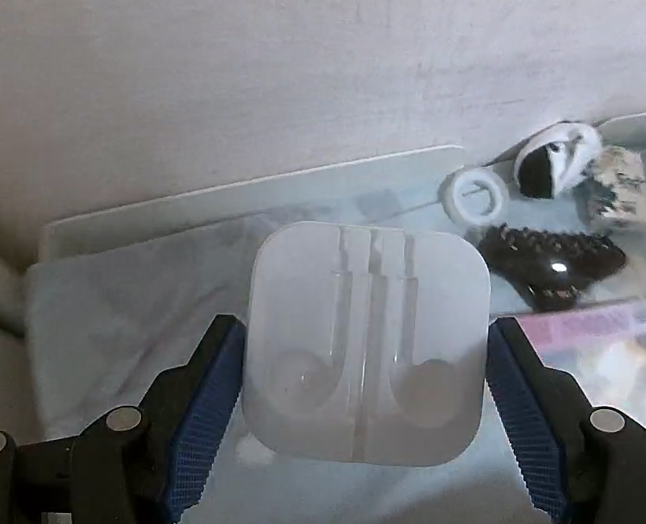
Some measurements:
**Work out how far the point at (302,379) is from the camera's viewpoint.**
10.9 centimeters

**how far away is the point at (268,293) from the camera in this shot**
11.4 centimeters

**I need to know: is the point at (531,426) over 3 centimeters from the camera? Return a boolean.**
True

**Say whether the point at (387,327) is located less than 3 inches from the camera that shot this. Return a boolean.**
False

